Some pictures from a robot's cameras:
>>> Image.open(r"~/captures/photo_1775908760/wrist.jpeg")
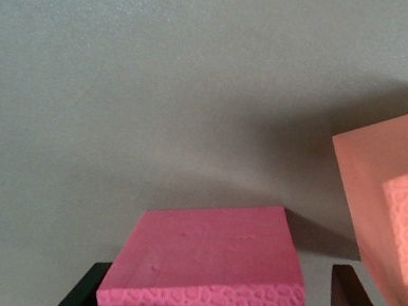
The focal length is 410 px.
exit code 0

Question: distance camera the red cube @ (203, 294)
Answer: 119mm.

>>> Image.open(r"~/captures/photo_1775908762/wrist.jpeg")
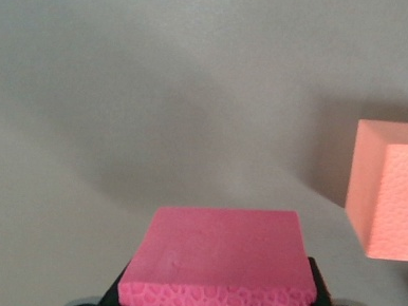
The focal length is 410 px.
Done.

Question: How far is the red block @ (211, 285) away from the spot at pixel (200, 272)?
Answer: 8mm.

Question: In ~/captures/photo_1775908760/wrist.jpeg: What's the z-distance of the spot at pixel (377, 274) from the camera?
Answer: 145mm.

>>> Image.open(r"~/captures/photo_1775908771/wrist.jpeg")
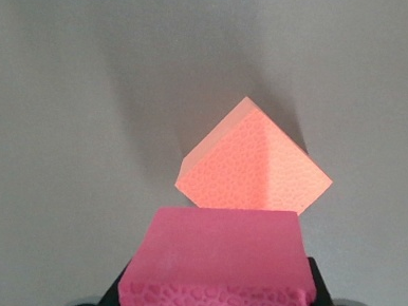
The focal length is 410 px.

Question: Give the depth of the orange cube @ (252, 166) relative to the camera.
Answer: 213mm.

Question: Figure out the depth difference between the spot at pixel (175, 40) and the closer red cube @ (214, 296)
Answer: 143mm.

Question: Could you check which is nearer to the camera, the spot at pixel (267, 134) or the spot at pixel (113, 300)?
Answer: The spot at pixel (113, 300).

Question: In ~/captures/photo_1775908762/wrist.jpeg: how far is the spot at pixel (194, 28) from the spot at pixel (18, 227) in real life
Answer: 183mm.

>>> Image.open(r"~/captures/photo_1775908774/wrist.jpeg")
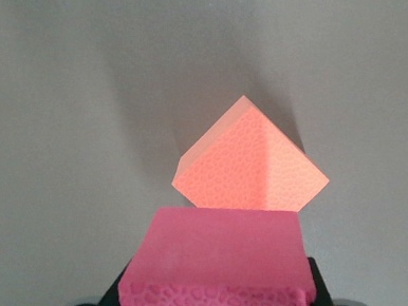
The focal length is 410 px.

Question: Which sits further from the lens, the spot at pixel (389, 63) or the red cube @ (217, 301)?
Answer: The spot at pixel (389, 63).

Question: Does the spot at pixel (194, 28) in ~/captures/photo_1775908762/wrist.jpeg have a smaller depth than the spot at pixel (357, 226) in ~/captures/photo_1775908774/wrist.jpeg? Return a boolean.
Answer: True

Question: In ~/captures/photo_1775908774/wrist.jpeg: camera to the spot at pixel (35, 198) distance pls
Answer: 287mm.

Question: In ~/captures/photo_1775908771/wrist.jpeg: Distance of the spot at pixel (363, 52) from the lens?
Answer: 257mm.

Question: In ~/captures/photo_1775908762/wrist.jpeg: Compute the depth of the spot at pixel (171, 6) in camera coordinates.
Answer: 241mm.

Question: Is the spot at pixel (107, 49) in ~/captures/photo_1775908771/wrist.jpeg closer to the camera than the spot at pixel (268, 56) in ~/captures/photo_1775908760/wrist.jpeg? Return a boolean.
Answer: False

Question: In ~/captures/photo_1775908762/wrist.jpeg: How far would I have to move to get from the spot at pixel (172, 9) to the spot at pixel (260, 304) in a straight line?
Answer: 179mm.

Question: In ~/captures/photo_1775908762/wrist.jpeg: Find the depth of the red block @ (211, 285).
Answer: 126mm.

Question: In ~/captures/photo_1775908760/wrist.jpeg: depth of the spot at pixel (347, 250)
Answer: 177mm.

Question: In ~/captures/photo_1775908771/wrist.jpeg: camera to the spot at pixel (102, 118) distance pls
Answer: 274mm.

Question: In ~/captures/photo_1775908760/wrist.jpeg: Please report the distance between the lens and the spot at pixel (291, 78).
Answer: 161mm.

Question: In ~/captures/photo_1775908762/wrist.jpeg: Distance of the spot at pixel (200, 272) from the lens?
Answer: 133mm.

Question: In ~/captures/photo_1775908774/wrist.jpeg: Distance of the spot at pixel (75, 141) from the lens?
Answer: 278mm.

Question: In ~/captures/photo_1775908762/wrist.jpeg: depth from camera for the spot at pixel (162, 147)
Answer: 265mm.

